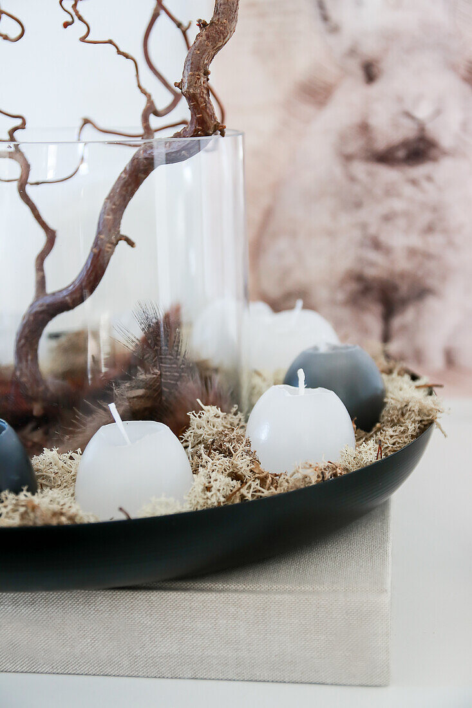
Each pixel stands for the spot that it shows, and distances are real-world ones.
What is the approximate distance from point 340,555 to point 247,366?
19 cm

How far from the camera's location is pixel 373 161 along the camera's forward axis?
39.6 inches

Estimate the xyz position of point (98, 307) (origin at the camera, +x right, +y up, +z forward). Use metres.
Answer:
(-0.08, 0.03, 0.44)

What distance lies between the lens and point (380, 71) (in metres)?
0.98

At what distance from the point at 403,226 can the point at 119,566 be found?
0.80 m

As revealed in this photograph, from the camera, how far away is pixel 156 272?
0.45 m

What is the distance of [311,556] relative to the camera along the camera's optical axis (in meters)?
0.40

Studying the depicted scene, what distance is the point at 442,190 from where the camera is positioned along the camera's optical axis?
0.99 meters

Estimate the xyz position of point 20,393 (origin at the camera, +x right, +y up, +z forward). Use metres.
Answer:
(-0.13, -0.02, 0.44)

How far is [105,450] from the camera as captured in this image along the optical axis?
37 cm

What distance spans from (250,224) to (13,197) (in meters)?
0.68

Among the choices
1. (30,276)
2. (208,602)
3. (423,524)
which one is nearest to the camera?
(208,602)

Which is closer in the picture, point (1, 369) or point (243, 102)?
point (1, 369)

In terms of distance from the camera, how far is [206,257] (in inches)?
18.6

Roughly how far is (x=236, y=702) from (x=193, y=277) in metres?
0.25

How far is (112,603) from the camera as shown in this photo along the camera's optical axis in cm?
36

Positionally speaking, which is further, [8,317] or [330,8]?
[330,8]

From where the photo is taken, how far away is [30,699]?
359 millimetres

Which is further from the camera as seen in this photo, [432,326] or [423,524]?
[432,326]

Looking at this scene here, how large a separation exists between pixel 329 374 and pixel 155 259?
15cm

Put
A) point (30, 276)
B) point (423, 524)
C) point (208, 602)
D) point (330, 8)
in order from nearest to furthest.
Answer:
point (208, 602), point (30, 276), point (423, 524), point (330, 8)

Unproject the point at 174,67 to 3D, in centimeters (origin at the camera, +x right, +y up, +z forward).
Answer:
(-8, 37, 93)

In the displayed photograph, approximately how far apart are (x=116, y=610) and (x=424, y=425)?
0.80 ft
